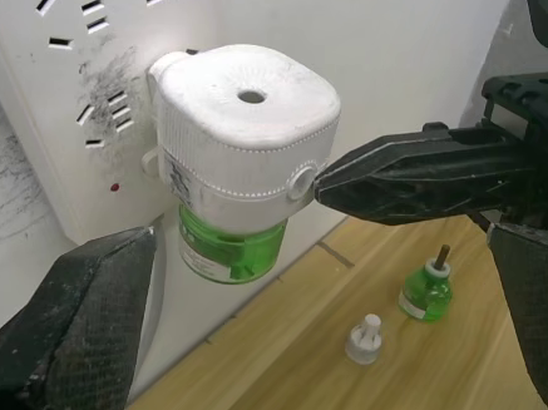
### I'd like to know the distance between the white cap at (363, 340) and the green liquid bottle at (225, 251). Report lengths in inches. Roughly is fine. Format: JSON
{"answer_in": 9}

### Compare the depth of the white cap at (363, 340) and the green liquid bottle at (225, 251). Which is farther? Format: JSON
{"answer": "white cap"}

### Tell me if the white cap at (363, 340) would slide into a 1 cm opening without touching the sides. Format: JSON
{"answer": false}

